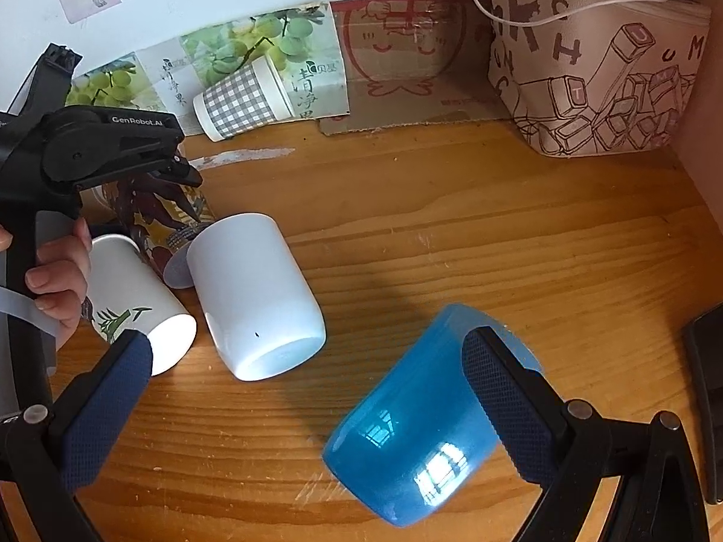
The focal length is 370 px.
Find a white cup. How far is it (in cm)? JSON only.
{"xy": [264, 318], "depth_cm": 18.7}
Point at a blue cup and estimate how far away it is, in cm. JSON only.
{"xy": [418, 433], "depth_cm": 13.2}
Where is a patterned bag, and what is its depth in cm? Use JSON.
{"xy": [600, 81], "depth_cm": 20.4}
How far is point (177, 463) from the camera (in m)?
0.193
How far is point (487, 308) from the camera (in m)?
0.217
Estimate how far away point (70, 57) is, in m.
0.191
